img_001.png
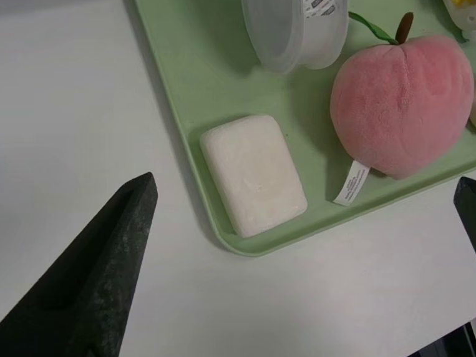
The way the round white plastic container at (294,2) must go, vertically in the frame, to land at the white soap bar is down.
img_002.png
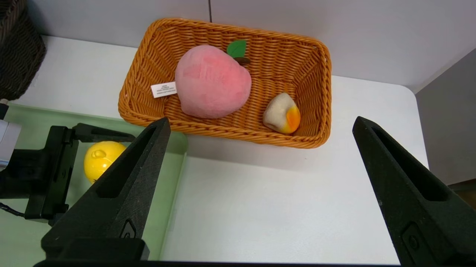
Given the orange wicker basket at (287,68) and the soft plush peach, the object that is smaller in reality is the soft plush peach.
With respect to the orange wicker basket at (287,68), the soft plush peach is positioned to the left in the frame.
